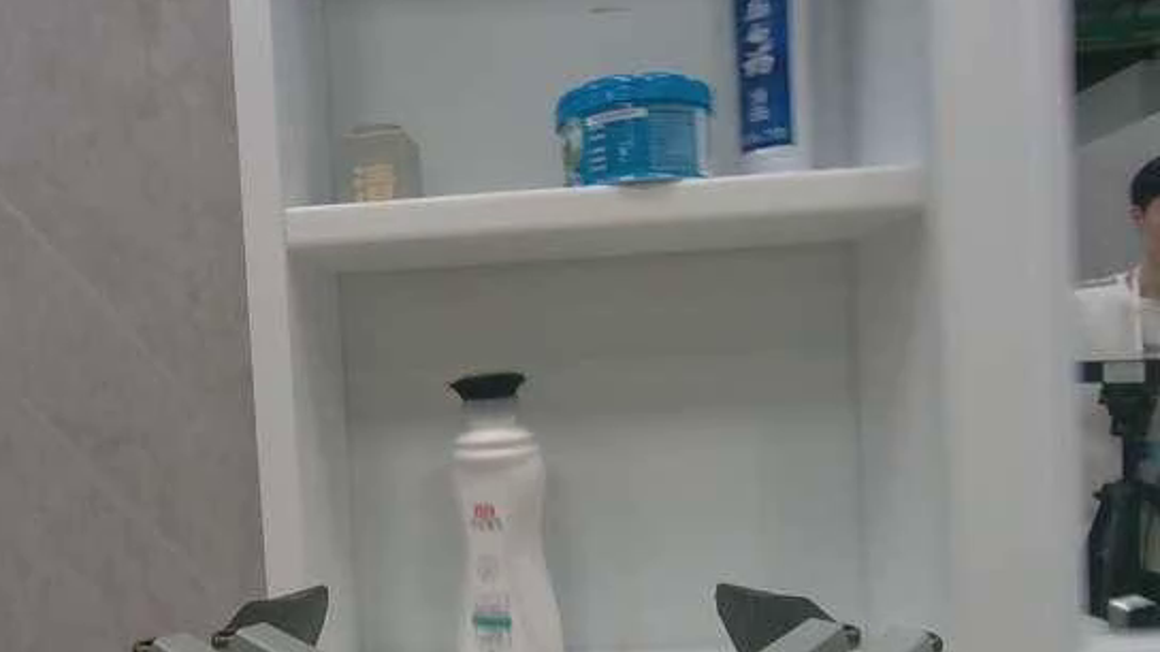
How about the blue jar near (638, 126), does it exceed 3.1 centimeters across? Yes
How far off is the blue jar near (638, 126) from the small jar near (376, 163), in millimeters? 119 millimeters
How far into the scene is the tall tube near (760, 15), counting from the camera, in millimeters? 393 millimeters
